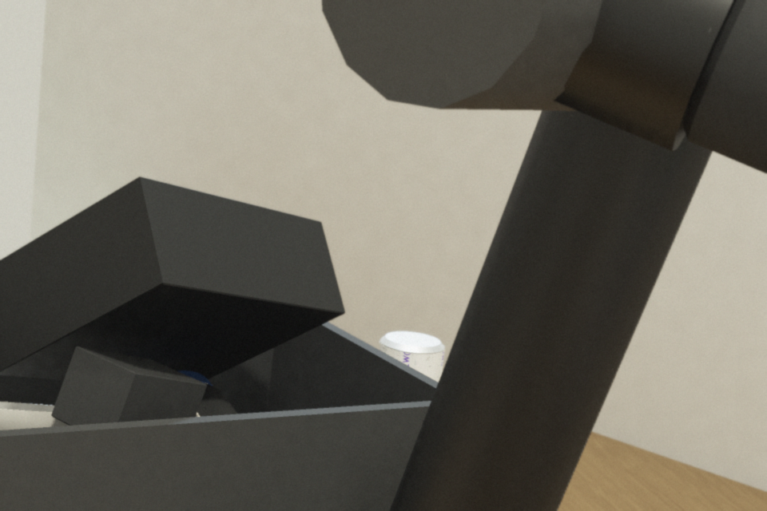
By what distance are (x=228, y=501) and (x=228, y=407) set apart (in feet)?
0.423

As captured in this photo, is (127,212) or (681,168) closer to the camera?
(681,168)

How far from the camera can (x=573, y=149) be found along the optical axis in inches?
21.50

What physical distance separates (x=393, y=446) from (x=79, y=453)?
0.634 feet

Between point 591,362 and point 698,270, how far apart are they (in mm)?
3608

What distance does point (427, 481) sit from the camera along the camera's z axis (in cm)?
60.8

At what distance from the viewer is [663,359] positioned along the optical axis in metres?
4.179

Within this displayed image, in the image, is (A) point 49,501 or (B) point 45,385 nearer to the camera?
(A) point 49,501

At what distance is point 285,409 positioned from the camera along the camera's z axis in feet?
3.402

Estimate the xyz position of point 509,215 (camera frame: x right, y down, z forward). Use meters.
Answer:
(0.053, -0.017, 0.577)

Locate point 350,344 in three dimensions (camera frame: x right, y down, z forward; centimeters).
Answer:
(-2.3, 6.1, 95.5)

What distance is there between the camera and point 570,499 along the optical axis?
373.8cm

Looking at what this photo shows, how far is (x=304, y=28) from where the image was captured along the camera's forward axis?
199.15 inches

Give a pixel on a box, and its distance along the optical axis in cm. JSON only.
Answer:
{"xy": [164, 283], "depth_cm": 77.0}

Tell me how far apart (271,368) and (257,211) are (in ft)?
0.710

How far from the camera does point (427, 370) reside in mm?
1106

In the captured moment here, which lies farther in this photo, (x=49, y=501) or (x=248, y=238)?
(x=248, y=238)

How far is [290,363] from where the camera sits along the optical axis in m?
1.030
